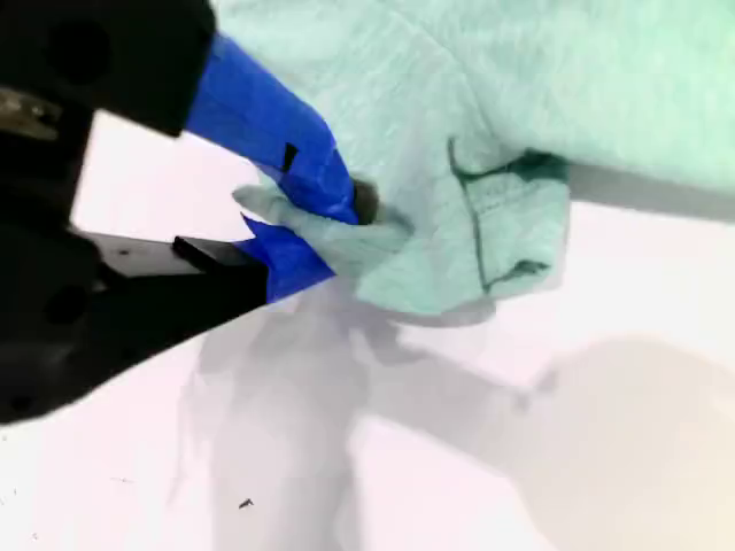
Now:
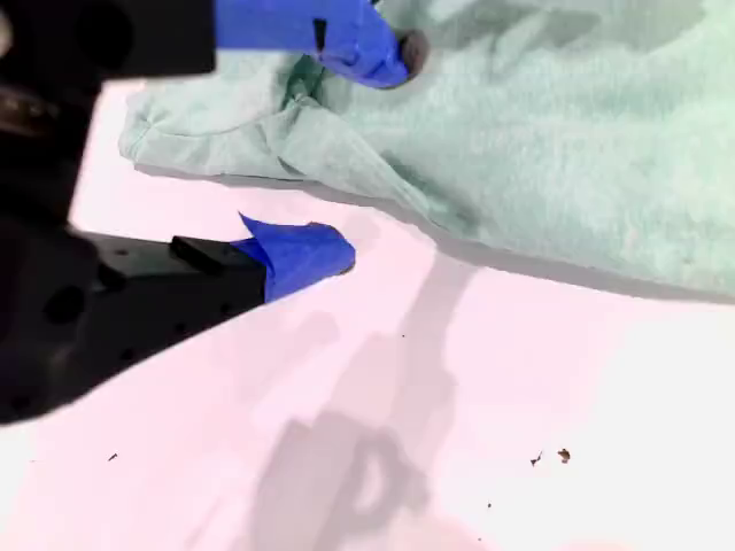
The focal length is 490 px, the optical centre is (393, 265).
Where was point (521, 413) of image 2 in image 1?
out of view
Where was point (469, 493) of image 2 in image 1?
out of view
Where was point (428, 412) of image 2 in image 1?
out of view
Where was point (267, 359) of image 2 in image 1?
[617, 427]
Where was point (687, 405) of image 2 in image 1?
out of view
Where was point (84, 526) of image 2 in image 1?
out of view
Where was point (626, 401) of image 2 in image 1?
out of view
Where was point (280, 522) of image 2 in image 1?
out of view
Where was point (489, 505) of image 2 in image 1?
out of view
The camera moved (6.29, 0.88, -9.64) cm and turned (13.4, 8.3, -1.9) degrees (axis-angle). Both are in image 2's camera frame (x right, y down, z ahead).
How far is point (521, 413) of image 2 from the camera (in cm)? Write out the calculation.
In image 1: out of view, so can't triangulate
Depth by eye ≈ 12.5 cm
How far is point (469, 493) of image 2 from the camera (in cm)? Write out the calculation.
In image 1: out of view, so can't triangulate
Depth by eye ≈ 12.5 cm
